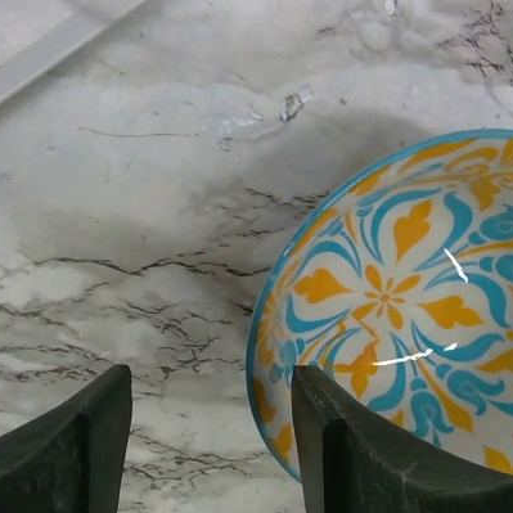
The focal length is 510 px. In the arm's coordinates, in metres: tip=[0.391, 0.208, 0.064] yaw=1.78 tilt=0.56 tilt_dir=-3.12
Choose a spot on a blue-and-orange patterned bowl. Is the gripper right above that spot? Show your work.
Blue-and-orange patterned bowl: at (459, 286)
Going straight down, the gripper lands at: (201, 319)
Offset right in the image ≈ 0.096 m
Offset up in the image ≈ 0.013 m
Image right, in the arm's axes = (cos(yaw), sin(yaw)) = (cos(1.78), sin(1.78)) = (-0.208, 0.978)
Image up, in the arm's axes = (-sin(yaw), cos(yaw)) = (-0.978, -0.208)
Move = offset right × image right + offset up × image up = 0.096 × (-0.208, 0.978) + 0.013 × (-0.978, -0.208) = (-0.033, 0.091) m
Goal = tip + move = (0.391, 0.208) + (-0.033, 0.091) = (0.358, 0.299) m
Length of the move = √((-0.033)² + 0.091²) = 0.097 m
Lined up (within 0.02 m)? 0.097 ≥ 0.02, so no
